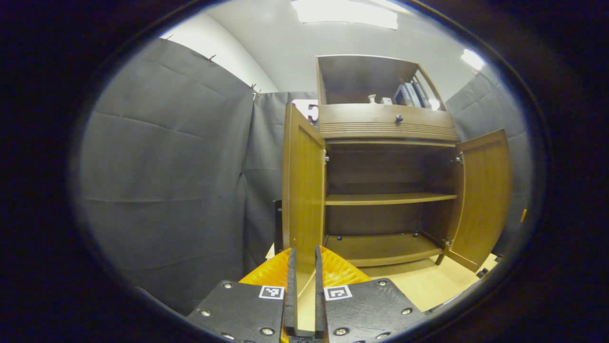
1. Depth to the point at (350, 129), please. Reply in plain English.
I'd say 49.6 centimetres.
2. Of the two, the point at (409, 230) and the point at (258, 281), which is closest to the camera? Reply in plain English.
The point at (258, 281), it seems.
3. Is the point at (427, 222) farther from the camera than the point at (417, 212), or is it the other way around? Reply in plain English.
I think the point at (417, 212).
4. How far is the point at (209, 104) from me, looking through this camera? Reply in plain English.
It's about 68.4 centimetres away.
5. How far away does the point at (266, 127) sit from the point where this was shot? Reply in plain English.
Estimated at 102.5 centimetres.
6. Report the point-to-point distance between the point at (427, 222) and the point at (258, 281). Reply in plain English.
About 86.3 centimetres, straight-line.
